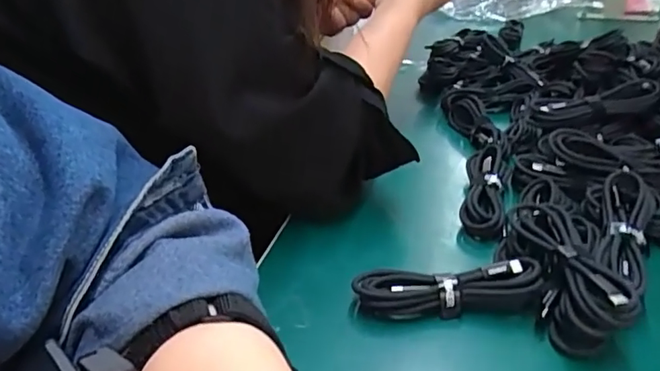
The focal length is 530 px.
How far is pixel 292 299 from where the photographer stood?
354 millimetres

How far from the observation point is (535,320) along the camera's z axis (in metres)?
0.321

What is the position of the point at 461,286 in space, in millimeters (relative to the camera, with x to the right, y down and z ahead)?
(82, 63, 332)

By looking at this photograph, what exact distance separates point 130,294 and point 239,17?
0.185m

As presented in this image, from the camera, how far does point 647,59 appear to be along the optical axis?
557 millimetres

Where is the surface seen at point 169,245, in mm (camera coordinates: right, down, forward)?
(-78, 29, 256)

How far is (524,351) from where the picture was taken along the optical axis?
1.023 ft

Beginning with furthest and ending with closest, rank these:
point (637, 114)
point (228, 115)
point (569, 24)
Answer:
point (569, 24) > point (637, 114) > point (228, 115)

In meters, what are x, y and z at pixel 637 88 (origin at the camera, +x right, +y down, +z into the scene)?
(0.291, -0.092, 0.501)

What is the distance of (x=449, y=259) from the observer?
15.60 inches

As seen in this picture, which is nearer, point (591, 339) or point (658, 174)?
point (591, 339)

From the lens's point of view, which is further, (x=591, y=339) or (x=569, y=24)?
(x=569, y=24)

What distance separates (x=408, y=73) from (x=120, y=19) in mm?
466

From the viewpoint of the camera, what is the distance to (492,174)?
436mm

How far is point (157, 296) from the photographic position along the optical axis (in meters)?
0.233

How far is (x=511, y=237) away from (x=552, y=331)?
7.7cm

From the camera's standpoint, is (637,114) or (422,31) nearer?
(637,114)

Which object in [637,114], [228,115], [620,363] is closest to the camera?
[620,363]

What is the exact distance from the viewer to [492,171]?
445 millimetres

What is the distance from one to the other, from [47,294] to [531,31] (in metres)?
0.959

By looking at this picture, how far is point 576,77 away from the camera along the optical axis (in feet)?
1.947

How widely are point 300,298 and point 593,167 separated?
0.266 meters

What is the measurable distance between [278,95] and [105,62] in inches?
4.25
